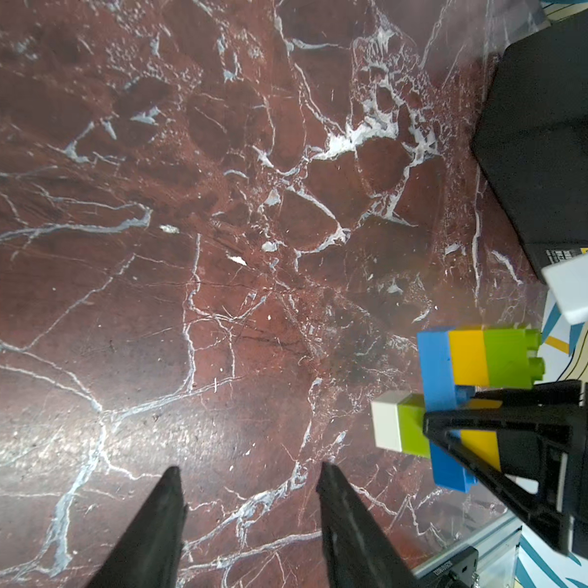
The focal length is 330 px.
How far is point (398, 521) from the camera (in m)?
0.366
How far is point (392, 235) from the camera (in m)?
0.311
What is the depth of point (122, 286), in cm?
18.0
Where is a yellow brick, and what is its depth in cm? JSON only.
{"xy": [469, 352], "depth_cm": 21.8}
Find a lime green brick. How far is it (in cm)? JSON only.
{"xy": [514, 366], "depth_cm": 20.5}
